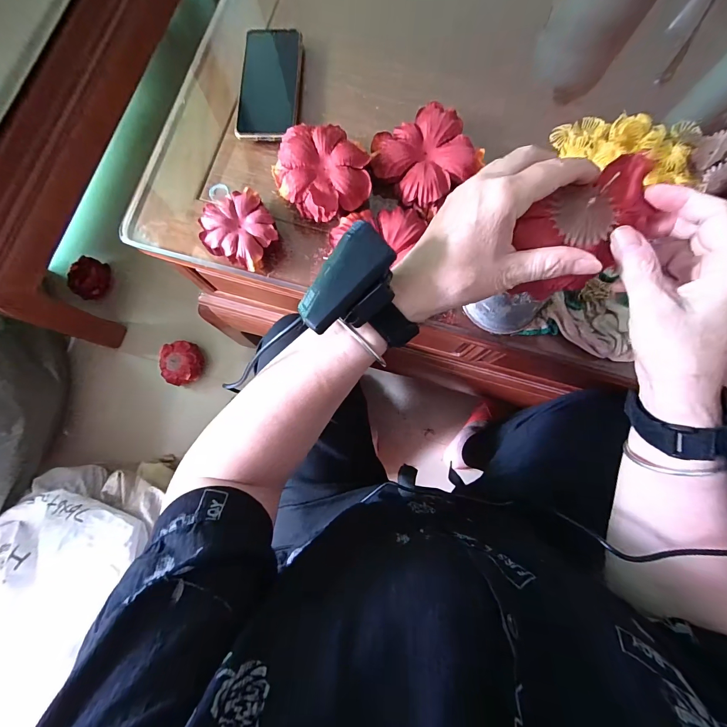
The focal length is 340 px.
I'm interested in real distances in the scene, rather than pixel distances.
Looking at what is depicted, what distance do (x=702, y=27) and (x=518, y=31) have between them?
0.896 ft

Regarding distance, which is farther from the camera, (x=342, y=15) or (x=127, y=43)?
(x=127, y=43)

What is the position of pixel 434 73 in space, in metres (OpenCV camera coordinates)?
(0.103, -0.420, 0.494)

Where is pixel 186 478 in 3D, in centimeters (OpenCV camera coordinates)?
(-12.7, 8.3, 24.5)

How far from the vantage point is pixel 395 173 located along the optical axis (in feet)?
1.29

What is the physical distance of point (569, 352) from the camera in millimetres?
392

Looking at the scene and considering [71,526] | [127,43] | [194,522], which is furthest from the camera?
[127,43]

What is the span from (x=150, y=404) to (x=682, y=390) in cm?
110.9

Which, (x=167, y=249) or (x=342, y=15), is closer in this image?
(x=167, y=249)

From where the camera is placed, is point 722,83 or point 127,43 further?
point 127,43

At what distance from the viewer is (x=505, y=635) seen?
0.584 feet

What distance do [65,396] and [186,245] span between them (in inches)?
28.44

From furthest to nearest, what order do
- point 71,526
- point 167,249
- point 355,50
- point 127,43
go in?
point 127,43 > point 71,526 > point 355,50 > point 167,249

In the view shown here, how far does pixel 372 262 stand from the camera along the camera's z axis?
0.21 meters

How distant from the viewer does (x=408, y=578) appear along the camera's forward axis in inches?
8.53

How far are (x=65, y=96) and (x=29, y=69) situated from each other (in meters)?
0.06

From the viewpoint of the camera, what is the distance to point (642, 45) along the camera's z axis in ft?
1.89

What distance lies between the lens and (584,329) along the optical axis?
361 millimetres

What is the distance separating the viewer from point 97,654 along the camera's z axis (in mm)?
158

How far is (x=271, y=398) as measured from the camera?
0.809 feet

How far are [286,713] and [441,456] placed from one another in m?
0.73

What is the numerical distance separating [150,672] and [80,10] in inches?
40.90

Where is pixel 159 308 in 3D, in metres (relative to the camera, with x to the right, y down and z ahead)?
(-0.622, -0.169, 1.037)
